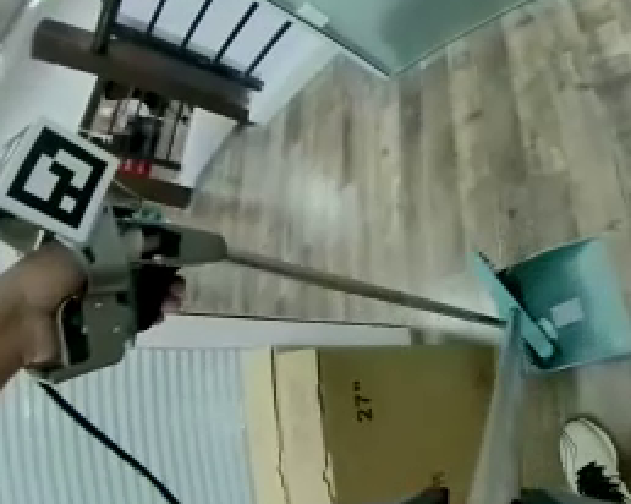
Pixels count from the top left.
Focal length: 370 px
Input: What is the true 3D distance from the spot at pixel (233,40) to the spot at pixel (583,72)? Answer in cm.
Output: Between the spot at pixel (233,40) and the spot at pixel (583,72), the distance is 159.1 cm.
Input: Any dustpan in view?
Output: yes
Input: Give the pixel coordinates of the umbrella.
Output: I don't see the umbrella anywhere in the frame.
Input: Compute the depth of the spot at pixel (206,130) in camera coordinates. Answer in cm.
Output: The spot at pixel (206,130) appears at a camera distance of 308.4 cm.
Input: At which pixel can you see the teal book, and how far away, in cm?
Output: I don't see any teal book in this image.
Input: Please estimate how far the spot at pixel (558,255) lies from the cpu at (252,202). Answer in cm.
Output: I don't see the cpu anywhere in the frame.
